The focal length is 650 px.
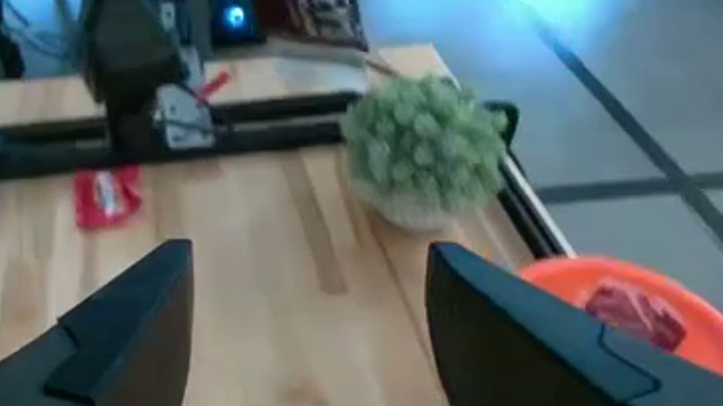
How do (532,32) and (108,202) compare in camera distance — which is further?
(532,32)

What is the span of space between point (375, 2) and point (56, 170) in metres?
2.330

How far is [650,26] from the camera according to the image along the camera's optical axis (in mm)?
2831

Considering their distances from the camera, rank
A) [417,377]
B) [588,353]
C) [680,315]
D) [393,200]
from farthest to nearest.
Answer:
[393,200] > [417,377] > [680,315] > [588,353]

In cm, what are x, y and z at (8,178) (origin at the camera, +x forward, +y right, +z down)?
(63.5, -37.1, -2.5)

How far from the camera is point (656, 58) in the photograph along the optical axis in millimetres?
2645

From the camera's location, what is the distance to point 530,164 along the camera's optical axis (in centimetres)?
209.2

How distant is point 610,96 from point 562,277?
2.141 metres

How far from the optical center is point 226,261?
0.598 metres

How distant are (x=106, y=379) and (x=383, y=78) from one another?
79.7 cm

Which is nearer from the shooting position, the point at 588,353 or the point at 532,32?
the point at 588,353

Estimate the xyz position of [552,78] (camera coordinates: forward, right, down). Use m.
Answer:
(2.485, 0.691, -0.462)

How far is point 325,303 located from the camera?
1.899ft

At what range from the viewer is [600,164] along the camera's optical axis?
2133 millimetres

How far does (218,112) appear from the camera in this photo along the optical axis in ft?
2.373

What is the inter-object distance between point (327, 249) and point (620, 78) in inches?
86.57

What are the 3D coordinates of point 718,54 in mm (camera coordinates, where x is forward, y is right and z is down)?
(2705, 1371, -583)

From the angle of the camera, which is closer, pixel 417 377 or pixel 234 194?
pixel 417 377

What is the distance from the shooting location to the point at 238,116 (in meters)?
0.732

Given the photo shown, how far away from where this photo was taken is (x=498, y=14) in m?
2.810

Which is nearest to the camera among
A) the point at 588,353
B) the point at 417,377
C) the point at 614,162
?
the point at 588,353

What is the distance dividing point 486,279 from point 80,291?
53.6cm

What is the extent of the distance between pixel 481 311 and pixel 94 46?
0.549m
